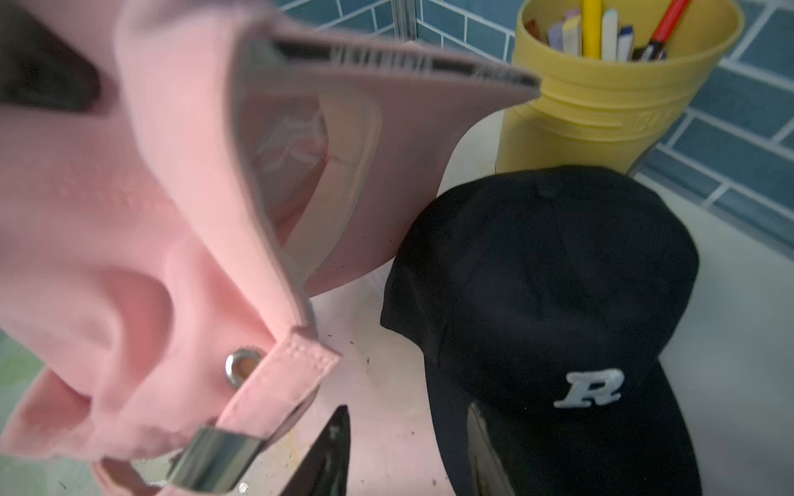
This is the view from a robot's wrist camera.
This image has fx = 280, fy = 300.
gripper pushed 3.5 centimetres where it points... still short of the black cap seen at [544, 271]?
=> yep
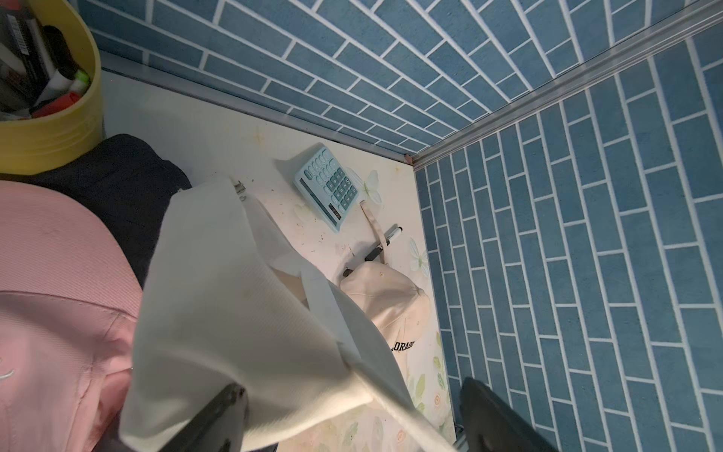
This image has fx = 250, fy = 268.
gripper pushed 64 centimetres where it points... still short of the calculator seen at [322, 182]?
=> nope
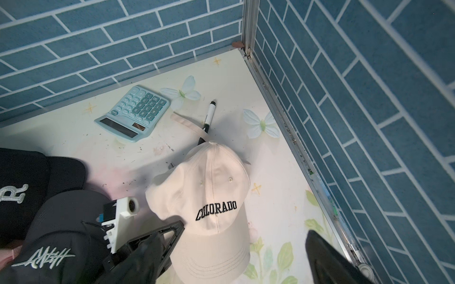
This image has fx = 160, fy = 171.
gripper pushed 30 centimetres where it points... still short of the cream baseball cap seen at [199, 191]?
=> nope
